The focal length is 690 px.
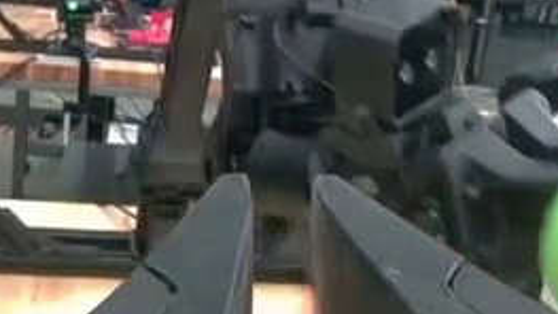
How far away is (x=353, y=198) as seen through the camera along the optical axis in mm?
98

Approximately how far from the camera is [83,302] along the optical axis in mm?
675

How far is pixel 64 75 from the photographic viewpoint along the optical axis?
1.70 meters

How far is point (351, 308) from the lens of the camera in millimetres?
90

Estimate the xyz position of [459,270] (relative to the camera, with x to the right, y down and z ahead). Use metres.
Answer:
(0.019, 0.012, 0.078)

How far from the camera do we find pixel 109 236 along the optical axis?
780 mm

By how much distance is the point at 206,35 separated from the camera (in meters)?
0.61

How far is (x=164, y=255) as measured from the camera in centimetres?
7.7

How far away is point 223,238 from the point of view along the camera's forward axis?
82 millimetres

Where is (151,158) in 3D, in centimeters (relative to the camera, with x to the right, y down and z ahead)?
(-12.7, 0.0, 67.9)

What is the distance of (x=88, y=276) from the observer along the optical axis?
2.359 ft

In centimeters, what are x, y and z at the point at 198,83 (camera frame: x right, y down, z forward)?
(-7.7, -6.9, 64.0)
